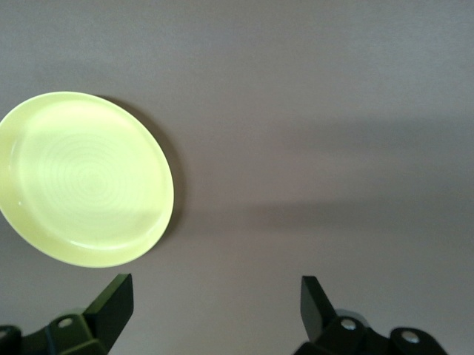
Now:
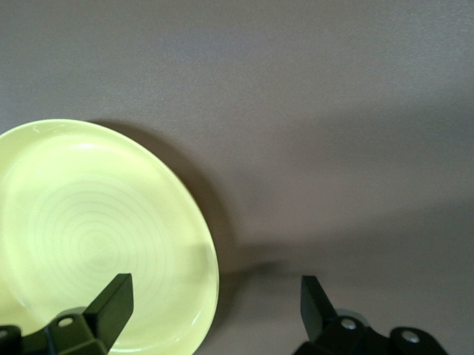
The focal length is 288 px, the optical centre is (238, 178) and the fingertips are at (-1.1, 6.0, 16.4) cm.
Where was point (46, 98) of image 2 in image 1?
[65, 74]
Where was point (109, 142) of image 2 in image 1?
[111, 111]
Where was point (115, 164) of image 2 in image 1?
[113, 126]
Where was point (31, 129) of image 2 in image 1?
[55, 95]
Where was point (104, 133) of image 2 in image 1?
[108, 104]
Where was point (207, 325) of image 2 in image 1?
[159, 235]
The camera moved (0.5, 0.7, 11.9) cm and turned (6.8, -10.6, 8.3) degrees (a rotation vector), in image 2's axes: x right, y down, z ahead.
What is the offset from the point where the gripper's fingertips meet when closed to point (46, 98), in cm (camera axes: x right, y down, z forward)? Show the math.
Match in image 1: (65, 74)
Lens distortion: small
With the camera's turn undone = (65, 74) rotated by (-6.8, 10.6, -8.3) degrees = (126, 138)
Shift in x = 126 - 46 = 80 px
Pixels from centre = 126 - 238 = -112 px
Depth = (focal length × move right - pixels from centre × move ahead) / shift = (288 × 0.5 - (-112) × 11.9) / 80 = (144 - (-1332.8)) / 80 = 1476.8 / 80 = 18.5 cm
Right of the camera ≈ -12.6 cm
Down from the camera ≈ -5.2 cm
From the fingertips = (right, down, depth) - fingertips = (-12.6, -5.2, 18.5) - (-1.1, 6.0, 16.4) = (-11.5, -11.2, 2.1) cm
Would closing now pinch that exact spot? no
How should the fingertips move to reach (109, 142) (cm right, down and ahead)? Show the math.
Match in image 1: (111, 111)
Lens distortion: small
With the camera's turn undone = (111, 111) rotated by (-6.8, 10.6, -8.3) degrees = (167, 163)
Shift in x = 167 - 109 = 58 px
Pixels from centre = 167 - 238 = -71 px
Depth = (focal length × move right - pixels from centre × move ahead) / shift = (288 × 0.5 - (-71) × 11.9) / 58 = (144 - (-844.9)) / 58 = 988.9 / 58 = 17.1 cm
Right of the camera = (x - centre x) × depth / focal length = (109 - 238) × 17.1 / 288 = -7.7 cm
Down from the camera = (y - centre y) × depth / focal length = (142 - 178) × 17.1 / 288 = -2.1 cm
From the fingertips = (right, down, depth) - fingertips = (-7.7, -2.1, 17.1) - (-1.1, 6.0, 16.4) = (-6.6, -8.1, 0.7) cm
Would closing now pinch that exact spot? no
